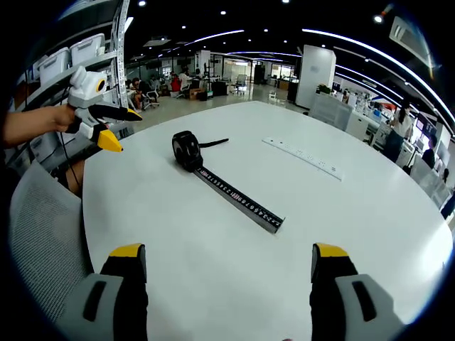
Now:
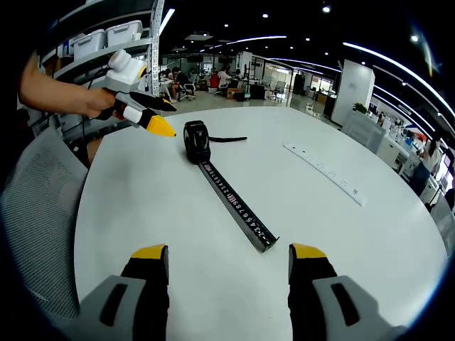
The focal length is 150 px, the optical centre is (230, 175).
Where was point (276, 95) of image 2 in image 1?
[238, 88]
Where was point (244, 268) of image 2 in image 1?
[265, 249]
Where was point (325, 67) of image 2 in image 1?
[285, 54]
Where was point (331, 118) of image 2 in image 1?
[296, 102]
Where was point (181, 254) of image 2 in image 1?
[210, 254]
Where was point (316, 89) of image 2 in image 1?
[277, 76]
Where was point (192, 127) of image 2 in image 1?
[182, 138]
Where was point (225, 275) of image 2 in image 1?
[252, 259]
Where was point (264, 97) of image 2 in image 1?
[227, 93]
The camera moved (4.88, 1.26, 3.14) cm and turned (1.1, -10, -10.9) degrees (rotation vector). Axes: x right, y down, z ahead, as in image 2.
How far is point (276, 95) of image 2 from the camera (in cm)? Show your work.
Same point in image 1: (238, 88)
Lens distortion: too large to triangulate
Depth ≈ 491.4 cm
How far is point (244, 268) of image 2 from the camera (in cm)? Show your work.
Same point in image 1: (265, 249)
Lens distortion: too large to triangulate
Depth ≈ 16.8 cm
